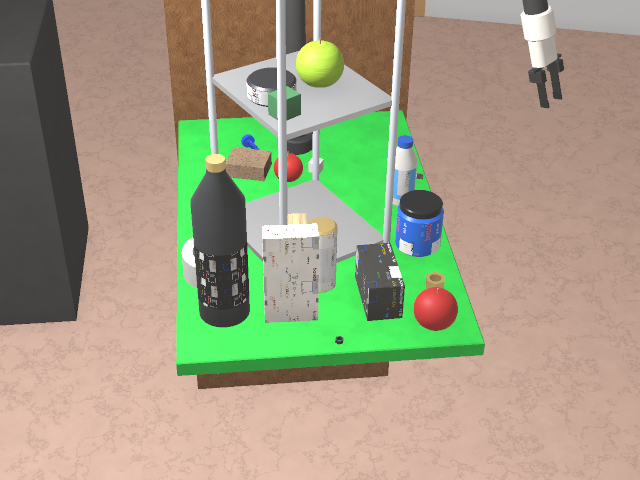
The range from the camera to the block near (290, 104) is 1.63 metres.
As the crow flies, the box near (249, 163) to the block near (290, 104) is 0.43 metres.
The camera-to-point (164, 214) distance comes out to 3.44 metres.
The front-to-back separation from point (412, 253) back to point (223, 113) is 0.41 metres.
